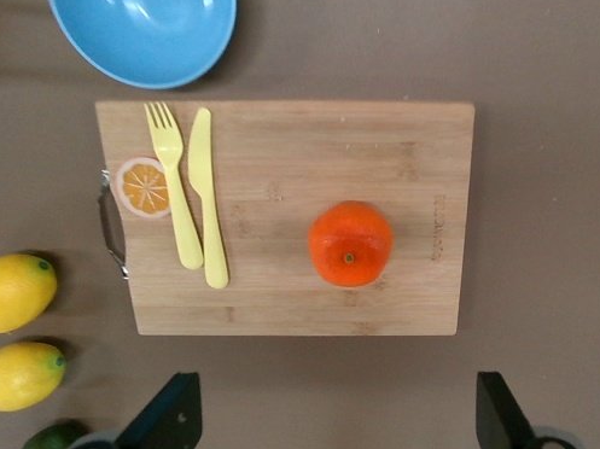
Query: How far does the orange sit from the gripper fingertips? Report lengths in millimeters. Leave out the unit.
Result: 230
